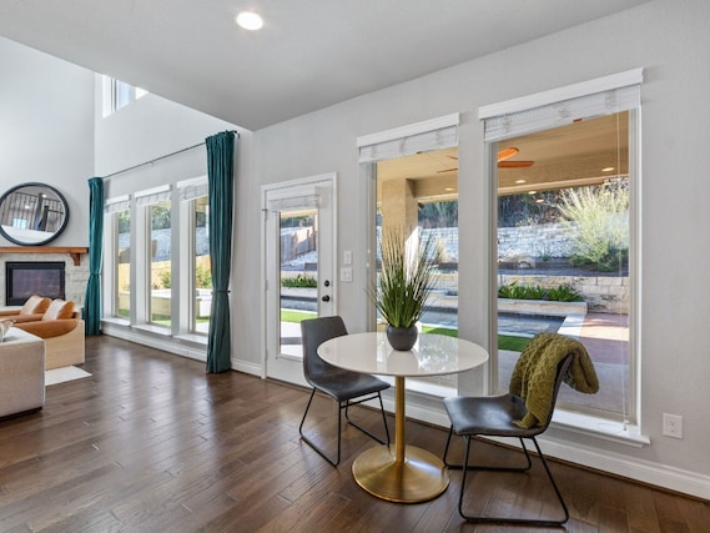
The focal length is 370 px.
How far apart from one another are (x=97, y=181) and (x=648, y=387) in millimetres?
7869

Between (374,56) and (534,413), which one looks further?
(374,56)

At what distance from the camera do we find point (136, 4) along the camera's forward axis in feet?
6.85

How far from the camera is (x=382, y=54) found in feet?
8.60

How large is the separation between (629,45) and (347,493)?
9.77ft

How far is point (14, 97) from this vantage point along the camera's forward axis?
6.45m

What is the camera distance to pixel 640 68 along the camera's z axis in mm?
2129

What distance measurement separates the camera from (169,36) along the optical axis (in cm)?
239

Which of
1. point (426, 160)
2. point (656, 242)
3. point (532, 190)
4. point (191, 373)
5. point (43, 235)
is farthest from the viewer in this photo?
point (43, 235)

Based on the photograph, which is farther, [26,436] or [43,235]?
[43,235]

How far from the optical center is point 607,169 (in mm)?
2361

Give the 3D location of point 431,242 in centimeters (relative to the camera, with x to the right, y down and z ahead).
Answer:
(62, -19, 306)

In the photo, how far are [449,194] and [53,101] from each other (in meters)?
7.75

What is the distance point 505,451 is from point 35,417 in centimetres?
364

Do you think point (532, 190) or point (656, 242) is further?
point (532, 190)

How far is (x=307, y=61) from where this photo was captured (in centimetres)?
272

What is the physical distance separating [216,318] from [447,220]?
2847mm

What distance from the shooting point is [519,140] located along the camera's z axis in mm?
2643

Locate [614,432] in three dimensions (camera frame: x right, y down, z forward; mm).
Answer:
(1521, 973, 2210)

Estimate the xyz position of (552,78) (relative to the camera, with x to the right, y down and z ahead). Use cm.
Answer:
(126, -121, 241)

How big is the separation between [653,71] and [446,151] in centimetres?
129

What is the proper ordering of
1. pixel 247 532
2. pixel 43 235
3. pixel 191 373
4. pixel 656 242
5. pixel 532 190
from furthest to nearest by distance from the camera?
pixel 43 235 > pixel 191 373 > pixel 532 190 > pixel 656 242 > pixel 247 532

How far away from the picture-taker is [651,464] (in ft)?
6.90
